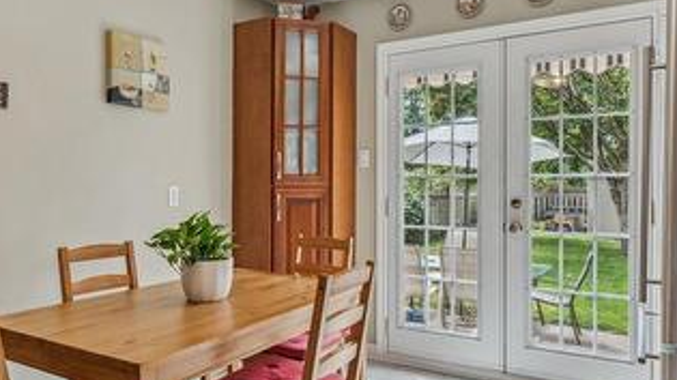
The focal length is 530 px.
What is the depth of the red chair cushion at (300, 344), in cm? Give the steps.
Edges: (266, 351), (343, 335)
Real size ≈ 33.7 cm
Size in pixels = √((343 - 266)² + (351 - 335)²) = 79 px
Distance from the camera = focal length × real size / size in pixels = 530 × 33.7 / 79 = 226.1 cm
